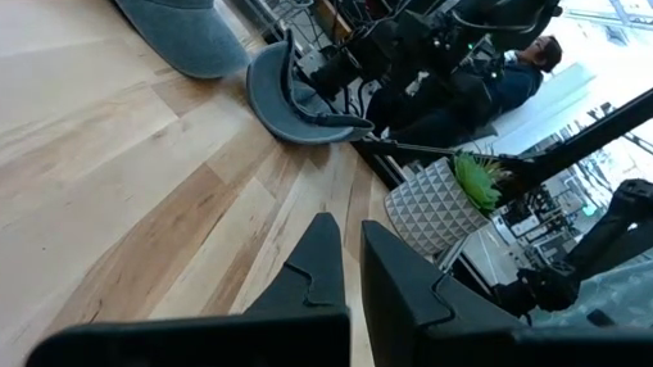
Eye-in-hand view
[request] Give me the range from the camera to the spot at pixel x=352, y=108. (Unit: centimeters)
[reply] 78.2 centimetres
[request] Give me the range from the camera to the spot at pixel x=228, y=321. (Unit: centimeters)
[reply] 3.7 centimetres
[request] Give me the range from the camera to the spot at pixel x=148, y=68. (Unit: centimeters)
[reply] 39.5 centimetres
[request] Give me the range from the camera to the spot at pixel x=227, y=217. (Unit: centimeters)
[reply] 36.2 centimetres
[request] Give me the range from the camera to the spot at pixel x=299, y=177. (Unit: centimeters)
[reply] 52.3 centimetres
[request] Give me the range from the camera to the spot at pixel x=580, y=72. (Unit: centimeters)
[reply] 429.1 centimetres
